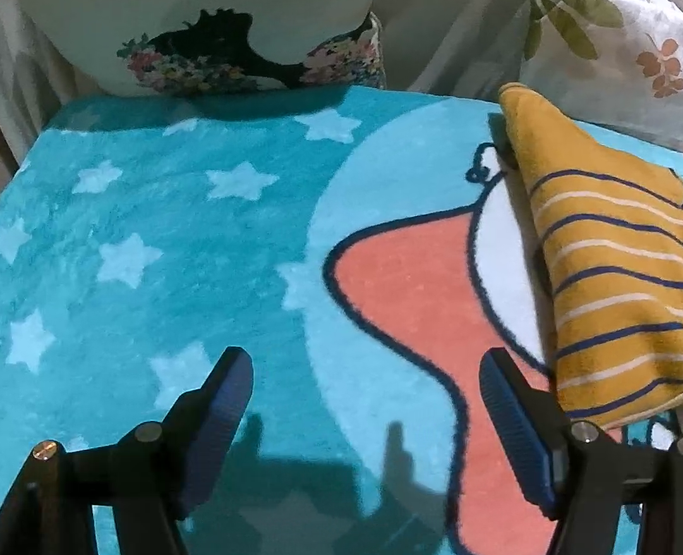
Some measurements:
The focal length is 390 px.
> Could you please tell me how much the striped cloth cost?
Sorry, the photo can't tell me that.
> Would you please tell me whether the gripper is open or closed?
The gripper is open, with its two fingers spread apart.
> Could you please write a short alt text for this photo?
A robot gripper reaches over a soft, colorful bed cover with a folded striped cloth and pillows nearby.
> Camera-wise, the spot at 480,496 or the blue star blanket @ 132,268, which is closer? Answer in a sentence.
Checking the spot at 480,496 against the blue star blanket @ 132,268, the one with less depth is the spot at 480,496.
